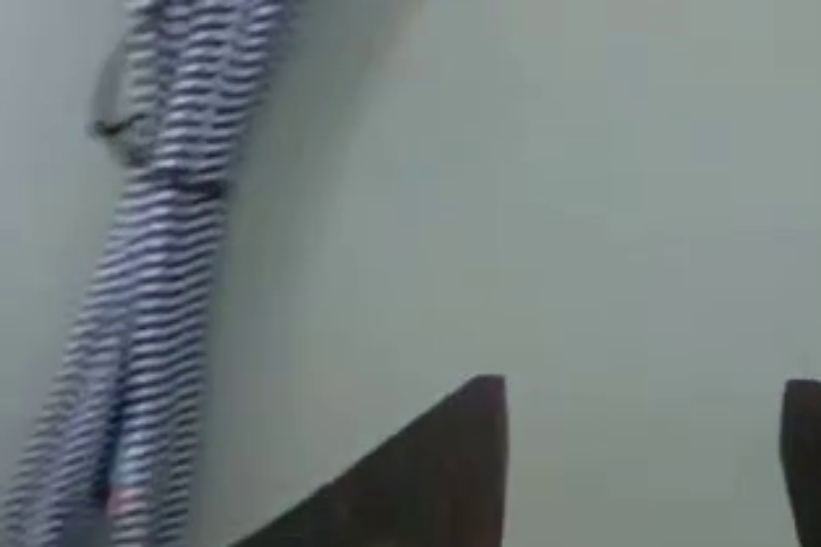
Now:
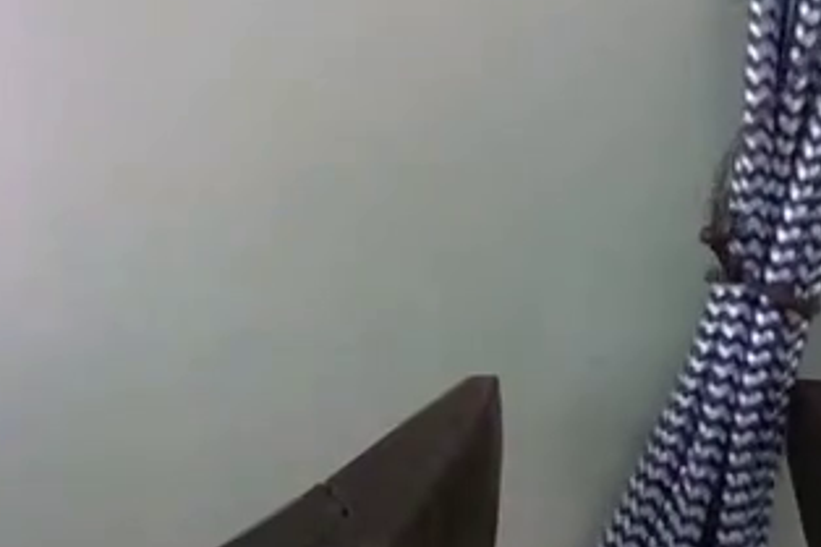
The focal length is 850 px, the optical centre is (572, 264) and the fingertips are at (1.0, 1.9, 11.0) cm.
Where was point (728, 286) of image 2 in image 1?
[138, 173]
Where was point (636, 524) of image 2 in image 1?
[83, 384]
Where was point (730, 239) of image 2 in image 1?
[129, 133]
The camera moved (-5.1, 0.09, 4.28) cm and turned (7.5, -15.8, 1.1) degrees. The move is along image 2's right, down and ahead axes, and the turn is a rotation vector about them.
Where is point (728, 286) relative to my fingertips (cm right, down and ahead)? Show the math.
Match in image 1: (138, 173)
Lens distortion: small
Without the rotation = (138, 173) rotated by (-7.5, 15.8, -1.1) degrees = (404, 294)
Parallax in x = 404 − 728 = -324 px
Pixels from centre = 404 − 572 = -168 px
Depth = (focal length × move right − pixels from centre × move ahead) / parallax = (850 × (-5.1) − (-168) × 4.28) / (-324) = (-4335 − (-719.04)) / (-324) = -3615.96 / (-324) = 11.2 cm
Right of the camera = (x − centre x) × depth / focal length = (728 − 572) × 11.2 / 850 = 2.1 cm
Down from the camera = (y − centre y) × depth / focal length = (286 − 264) × 11.2 / 850 = 0.3 cm
Offset = (right, down, depth) − fingertips = (2.1, 0.3, 11.2) − (1.0, 1.9, 11.0) = (1.1, -1.6, 0.2) cm
Between the fingers? maybe
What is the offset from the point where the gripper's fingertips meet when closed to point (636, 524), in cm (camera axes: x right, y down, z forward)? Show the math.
Match in image 1: (83, 384)
Lens distortion: small
Without the rotation = (83, 384) rotated by (-7.5, 15.8, -1.1) degrees = (353, 488)
Parallax in x = 353 − 636 = -283 px
Pixels from centre = 353 − 572 = -219 px
Depth = (focal length × move right − pixels from centre × move ahead) / parallax = (850 × (-5.1) − (-219) × 4.28) / (-283) = (-4335 − (-937.32)) / (-283) = -3397.68 / (-283) = 12.0 cm
Right of the camera = (x − centre x) × depth / focal length = (636 − 572) × 12.0 / 850 = 0.9 cm
Down from the camera = (y − centre y) × depth / focal length = (524 − 264) × 12.0 / 850 = 3.7 cm
Offset = (right, down, depth) − fingertips = (0.9, 3.7, 12.0) − (1.0, 1.9, 11.0) = (-0.1, 1.8, 1.0) cm
Between the fingers? no
